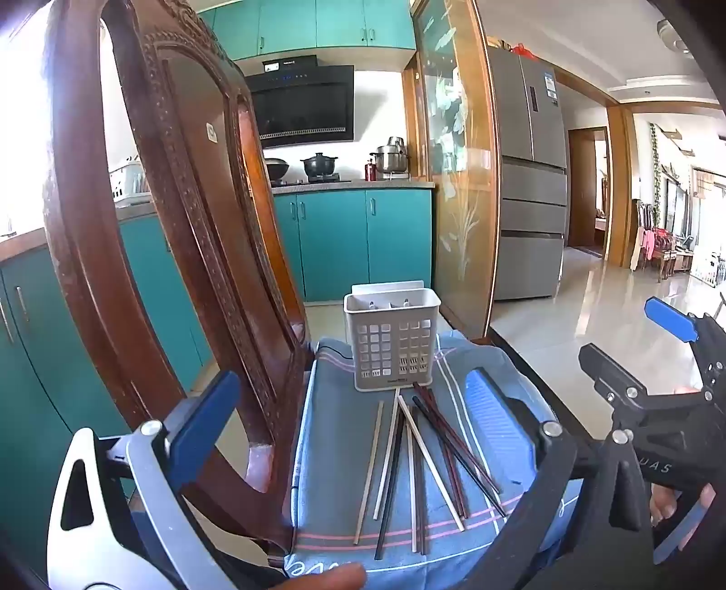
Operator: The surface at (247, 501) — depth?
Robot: Its depth is about 16.6 cm.
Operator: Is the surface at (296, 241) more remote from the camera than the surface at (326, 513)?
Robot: Yes.
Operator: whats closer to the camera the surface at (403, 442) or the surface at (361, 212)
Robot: It looks like the surface at (403, 442) is nearer.
